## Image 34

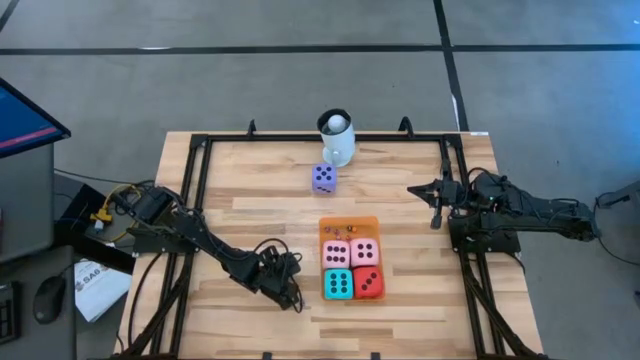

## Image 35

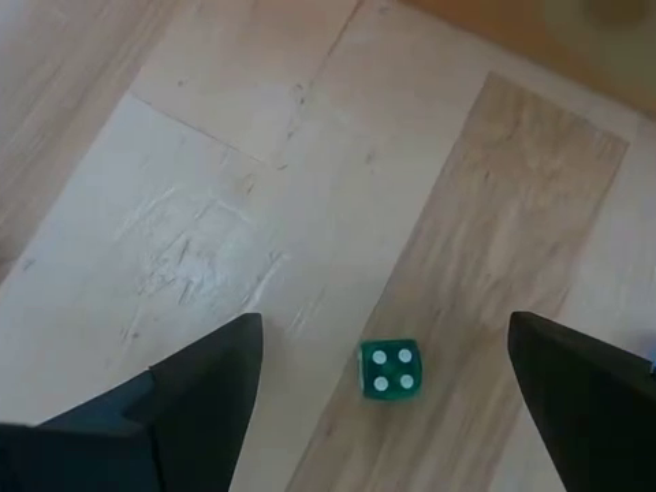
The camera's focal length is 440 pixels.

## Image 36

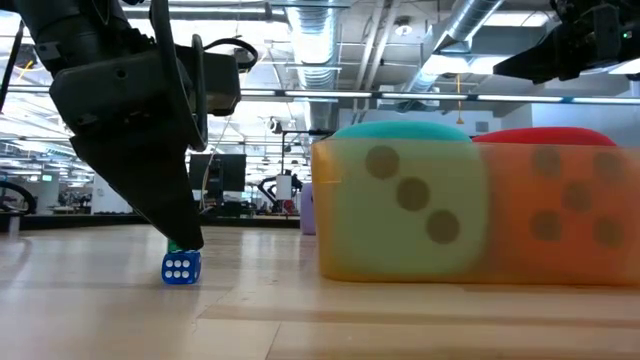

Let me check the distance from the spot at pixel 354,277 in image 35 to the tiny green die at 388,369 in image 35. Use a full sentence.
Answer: The estimated distance from the tiny green die at 388,369 in image 35 to the spot at pixel 354,277 in image 35 is 2.7cm.
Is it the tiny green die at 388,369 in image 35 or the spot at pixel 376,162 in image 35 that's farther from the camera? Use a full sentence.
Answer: Out of the tiny green die at 388,369 in image 35 and the spot at pixel 376,162 in image 35, the one further from the camera is the spot at pixel 376,162 in image 35.
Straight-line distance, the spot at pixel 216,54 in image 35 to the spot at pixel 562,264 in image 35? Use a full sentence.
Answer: In the real scene, the spot at pixel 216,54 in image 35 and the spot at pixel 562,264 in image 35 are separated by 11.3cm, point to point.
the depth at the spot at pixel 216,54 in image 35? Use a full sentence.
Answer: The spot at pixel 216,54 in image 35 has a depth from the camera of 12.7cm.
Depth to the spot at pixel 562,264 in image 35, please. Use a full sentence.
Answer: The scene depth at the spot at pixel 562,264 in image 35 is 11.8cm.
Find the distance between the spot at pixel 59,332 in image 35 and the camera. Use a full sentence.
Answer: The spot at pixel 59,332 in image 35 is at a depth of 11.4cm.
